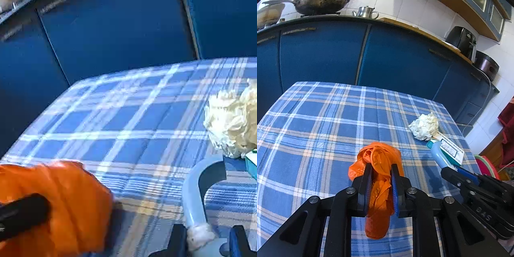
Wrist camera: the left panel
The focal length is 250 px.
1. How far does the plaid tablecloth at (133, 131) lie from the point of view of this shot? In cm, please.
It's roughly 27.5cm from the lens.
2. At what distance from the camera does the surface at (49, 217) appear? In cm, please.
Approximately 14.4cm.
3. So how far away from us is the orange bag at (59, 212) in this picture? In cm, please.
Looks like 14.7cm.
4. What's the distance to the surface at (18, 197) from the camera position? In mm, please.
It's 141mm away.
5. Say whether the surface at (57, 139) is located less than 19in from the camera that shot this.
yes
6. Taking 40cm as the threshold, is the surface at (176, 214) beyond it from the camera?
no
